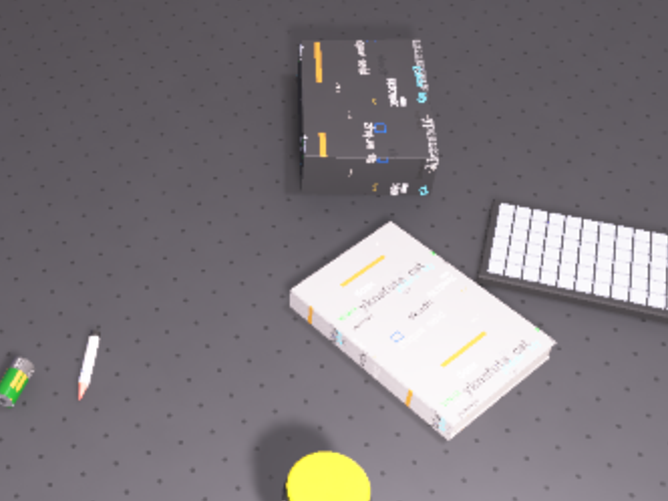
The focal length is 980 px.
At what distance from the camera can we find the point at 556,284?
1171mm

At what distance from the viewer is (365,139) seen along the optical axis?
123.9 cm

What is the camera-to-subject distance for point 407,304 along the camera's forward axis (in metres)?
1.11

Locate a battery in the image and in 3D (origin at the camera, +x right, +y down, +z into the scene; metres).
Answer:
[13, 381], at (-0.337, 0.138, 0.998)

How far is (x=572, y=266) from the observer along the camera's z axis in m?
1.19

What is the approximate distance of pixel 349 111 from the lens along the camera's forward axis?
4.174 ft

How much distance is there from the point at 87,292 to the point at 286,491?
1.326ft

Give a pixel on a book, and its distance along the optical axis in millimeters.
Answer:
(421, 328), 1093 millimeters

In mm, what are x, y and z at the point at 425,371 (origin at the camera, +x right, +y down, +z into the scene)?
(93, 127, 1055)

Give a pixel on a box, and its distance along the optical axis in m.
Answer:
(365,119), 1.264 m

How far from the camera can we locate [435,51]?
1.47 meters

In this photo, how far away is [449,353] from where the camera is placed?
1.07 m

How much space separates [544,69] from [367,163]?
36.6 centimetres

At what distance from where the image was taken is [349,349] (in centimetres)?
108.6

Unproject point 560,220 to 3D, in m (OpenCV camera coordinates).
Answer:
(0.260, -0.033, 1.236)
